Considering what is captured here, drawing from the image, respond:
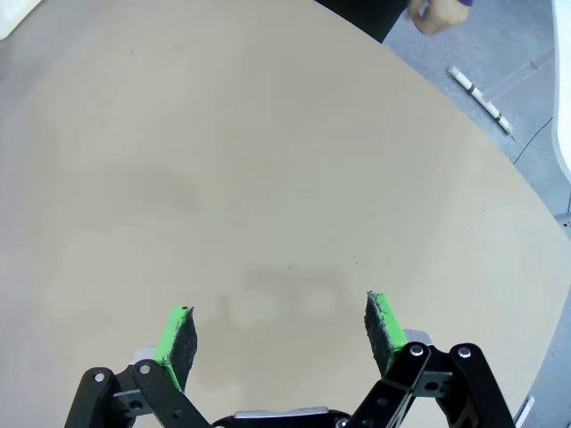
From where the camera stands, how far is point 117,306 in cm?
24.1

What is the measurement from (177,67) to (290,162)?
14.6 centimetres

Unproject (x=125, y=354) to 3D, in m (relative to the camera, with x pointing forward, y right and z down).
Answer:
(0.236, -0.136, 0.113)

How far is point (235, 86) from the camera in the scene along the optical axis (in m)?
0.285

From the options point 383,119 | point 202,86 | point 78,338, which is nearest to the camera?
point 78,338

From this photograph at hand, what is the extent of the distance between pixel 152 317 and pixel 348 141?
236 mm

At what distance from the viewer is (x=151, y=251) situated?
9.95 inches

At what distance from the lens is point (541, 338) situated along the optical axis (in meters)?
0.308

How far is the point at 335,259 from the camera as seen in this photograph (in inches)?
10.94

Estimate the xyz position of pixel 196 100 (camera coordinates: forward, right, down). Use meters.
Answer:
(0.277, -0.082, -0.111)

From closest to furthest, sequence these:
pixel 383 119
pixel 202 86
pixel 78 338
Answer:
pixel 78 338, pixel 202 86, pixel 383 119

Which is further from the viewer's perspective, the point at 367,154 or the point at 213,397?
the point at 367,154

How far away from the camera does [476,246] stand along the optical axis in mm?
306

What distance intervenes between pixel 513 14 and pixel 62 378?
116.40 inches

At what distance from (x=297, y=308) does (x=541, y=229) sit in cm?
33.3

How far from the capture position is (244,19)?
297mm

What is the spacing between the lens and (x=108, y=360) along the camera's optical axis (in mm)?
232

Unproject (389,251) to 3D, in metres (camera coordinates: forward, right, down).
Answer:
(0.287, 0.095, 0.028)

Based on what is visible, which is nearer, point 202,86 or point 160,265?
point 160,265

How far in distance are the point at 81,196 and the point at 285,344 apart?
22.0cm

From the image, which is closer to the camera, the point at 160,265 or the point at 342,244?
the point at 160,265

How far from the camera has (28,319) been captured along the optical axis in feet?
0.727
